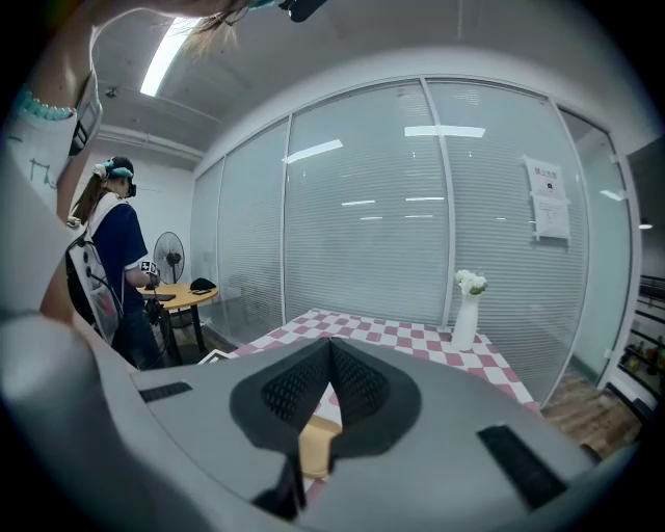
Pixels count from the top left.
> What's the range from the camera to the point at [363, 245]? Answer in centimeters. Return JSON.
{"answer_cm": 88.9}
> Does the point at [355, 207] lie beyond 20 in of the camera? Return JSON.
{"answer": true}
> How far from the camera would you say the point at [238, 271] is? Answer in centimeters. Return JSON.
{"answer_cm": 141.1}
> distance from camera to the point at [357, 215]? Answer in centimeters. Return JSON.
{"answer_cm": 89.0}
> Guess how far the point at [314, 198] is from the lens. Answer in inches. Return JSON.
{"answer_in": 39.6}
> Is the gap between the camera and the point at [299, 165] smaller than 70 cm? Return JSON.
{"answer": false}
